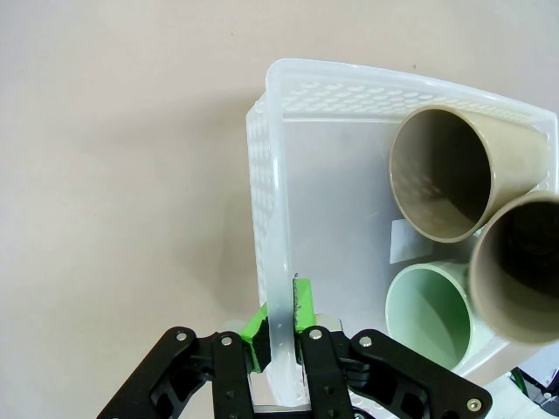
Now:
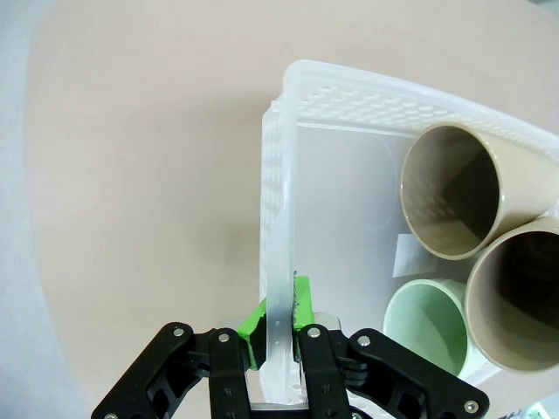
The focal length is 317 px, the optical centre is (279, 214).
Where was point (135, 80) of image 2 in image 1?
out of view
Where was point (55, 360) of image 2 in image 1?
out of view
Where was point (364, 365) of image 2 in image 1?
on the gripper
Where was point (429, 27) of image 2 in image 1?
out of view
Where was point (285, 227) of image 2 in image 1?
moved
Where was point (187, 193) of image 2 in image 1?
out of view
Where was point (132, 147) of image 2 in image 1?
out of view
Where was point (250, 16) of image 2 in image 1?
out of view
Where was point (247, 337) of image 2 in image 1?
on the gripper
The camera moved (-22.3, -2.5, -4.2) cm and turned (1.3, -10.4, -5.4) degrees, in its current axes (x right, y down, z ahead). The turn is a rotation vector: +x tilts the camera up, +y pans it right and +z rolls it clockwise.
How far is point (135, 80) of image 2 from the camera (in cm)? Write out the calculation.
Same point in image 1: out of view, so can't triangulate
Estimated depth ~ 25.5 cm
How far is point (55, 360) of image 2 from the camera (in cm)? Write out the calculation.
Same point in image 1: out of view, so can't triangulate
Estimated depth ~ 31.6 cm
